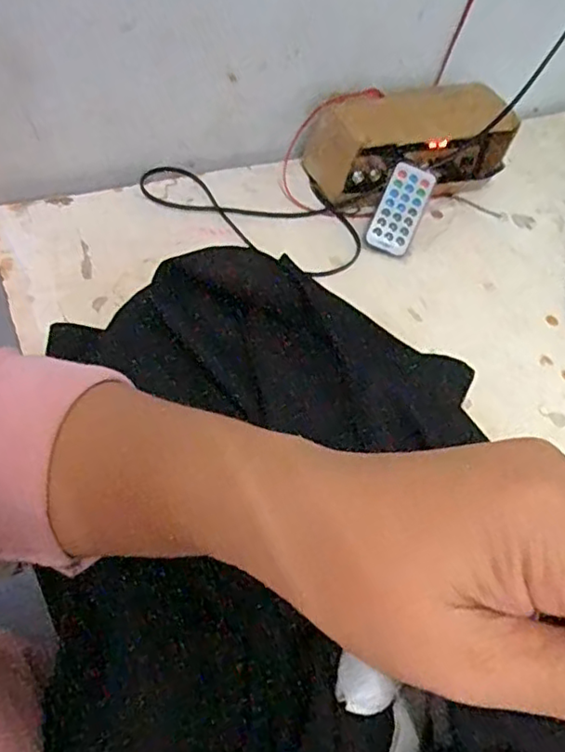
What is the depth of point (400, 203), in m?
0.549
